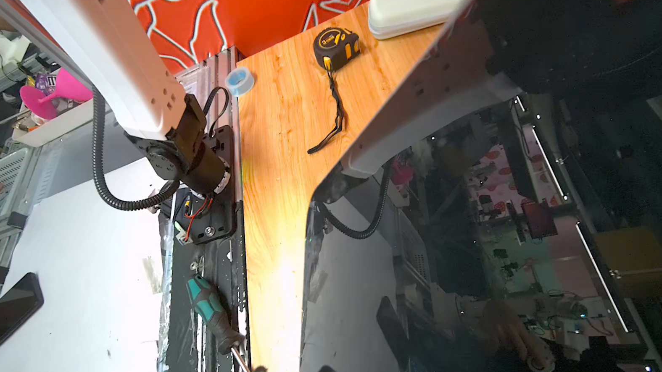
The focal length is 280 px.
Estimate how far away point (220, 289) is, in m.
0.384
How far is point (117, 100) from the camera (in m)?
0.283
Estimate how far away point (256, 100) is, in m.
0.512
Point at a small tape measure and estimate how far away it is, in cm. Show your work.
Pixel: (336, 45)
Endpoints: (323, 30), (347, 62)
Size in the image = sqrt((347 - 323)**2 + (62 - 30)**2) = 40 px
True size ~ 6.3 cm
Distance from the camera = focal length * true size / size in the image = 280 * 6.3 / 40 = 44.1 cm
